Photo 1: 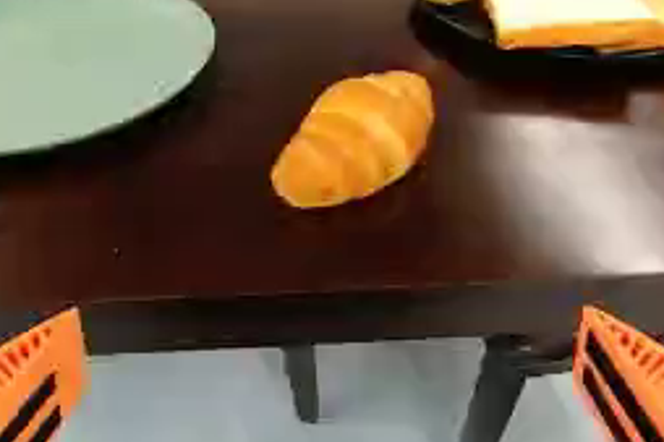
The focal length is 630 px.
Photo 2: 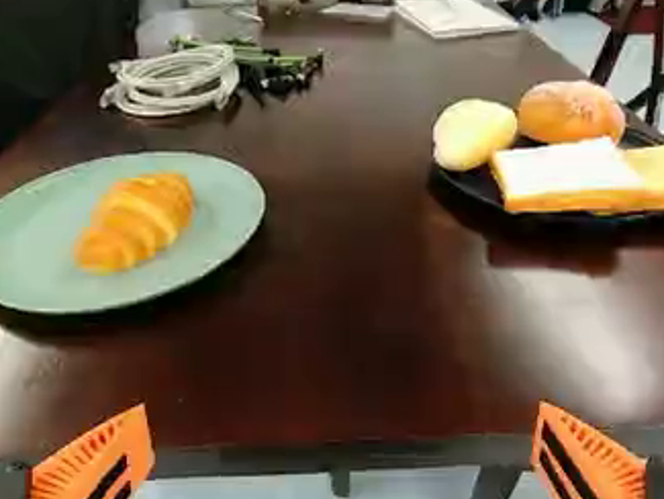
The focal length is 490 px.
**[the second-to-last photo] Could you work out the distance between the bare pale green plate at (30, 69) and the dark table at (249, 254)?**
Estimated: 25.5 cm.

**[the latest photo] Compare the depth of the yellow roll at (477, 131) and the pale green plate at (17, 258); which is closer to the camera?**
The pale green plate is nearer the lens.

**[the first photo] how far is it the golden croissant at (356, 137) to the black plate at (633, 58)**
The distance is about 24.5 cm.

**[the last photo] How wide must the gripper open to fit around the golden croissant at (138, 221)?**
Somewhere near 6.7 cm.

